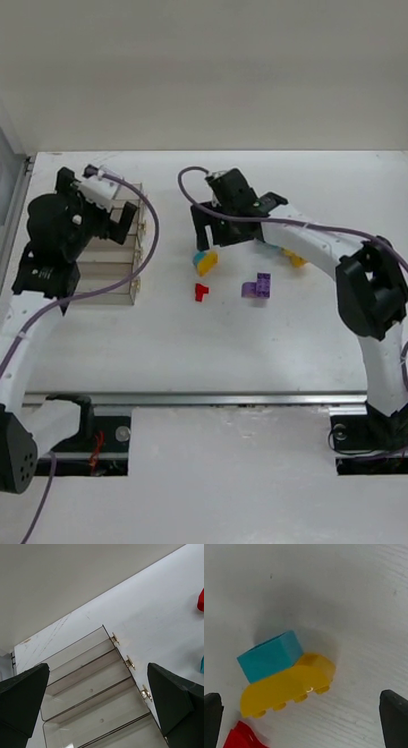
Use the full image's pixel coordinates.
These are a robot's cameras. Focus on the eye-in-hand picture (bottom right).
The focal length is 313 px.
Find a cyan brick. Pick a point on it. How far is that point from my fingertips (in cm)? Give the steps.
Where the fingertips would meet: pixel (300, 697), depth ≈ 14.9 cm
Cyan brick: pixel (270, 655), depth ≈ 18.9 cm
Forward = object depth − fingertip depth = 18.9 − 14.9 = 4.0 cm
Right of the fingertips ≈ -1.9 cm
Down from the fingertips ≈ -2.0 cm
Distance = √(forward² + right² + down²) = √(4.0² + (-1.9)² + (-2.0)²) = 4.9 cm
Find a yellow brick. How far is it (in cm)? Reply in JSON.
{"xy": [287, 685], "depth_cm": 19.2}
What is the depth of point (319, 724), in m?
0.23
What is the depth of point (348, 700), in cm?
21.9
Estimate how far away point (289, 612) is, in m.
0.21
